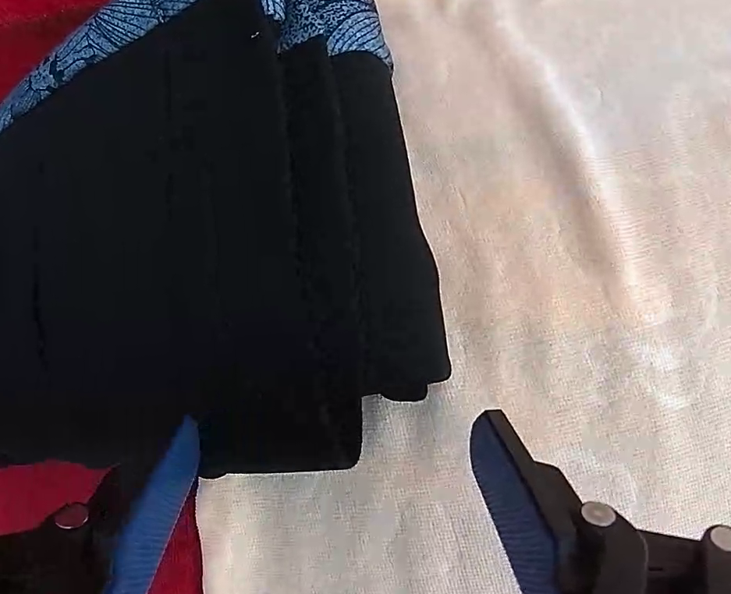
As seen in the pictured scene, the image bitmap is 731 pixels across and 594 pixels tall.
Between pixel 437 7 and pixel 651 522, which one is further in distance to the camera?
pixel 437 7

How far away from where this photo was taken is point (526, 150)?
0.159 m

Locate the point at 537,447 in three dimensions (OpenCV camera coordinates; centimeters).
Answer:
(5.6, 4.8, 14.2)

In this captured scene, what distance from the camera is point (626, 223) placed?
14.3 centimetres

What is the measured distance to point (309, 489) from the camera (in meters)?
0.165

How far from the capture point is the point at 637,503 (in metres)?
0.128

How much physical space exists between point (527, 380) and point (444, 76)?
0.390 feet

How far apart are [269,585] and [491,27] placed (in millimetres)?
244

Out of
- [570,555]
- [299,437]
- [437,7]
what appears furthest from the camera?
[437,7]

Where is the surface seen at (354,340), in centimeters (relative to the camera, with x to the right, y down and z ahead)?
(-0.3, 1.1, 12.5)

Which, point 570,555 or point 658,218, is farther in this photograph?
point 658,218

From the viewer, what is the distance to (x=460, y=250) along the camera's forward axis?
161 mm

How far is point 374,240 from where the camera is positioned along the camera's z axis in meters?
0.136

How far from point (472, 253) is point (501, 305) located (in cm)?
2.0

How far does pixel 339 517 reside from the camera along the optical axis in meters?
0.160

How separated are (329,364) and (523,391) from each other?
0.066 metres

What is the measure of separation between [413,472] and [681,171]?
0.142 meters

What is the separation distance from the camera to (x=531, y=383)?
5.76 inches

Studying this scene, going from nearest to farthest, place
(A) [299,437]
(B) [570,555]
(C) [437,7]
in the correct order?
(B) [570,555] → (A) [299,437] → (C) [437,7]

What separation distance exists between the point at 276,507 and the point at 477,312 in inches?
4.06

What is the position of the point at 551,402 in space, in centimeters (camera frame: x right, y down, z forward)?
(6.0, 3.4, 14.3)

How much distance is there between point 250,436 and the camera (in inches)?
4.99
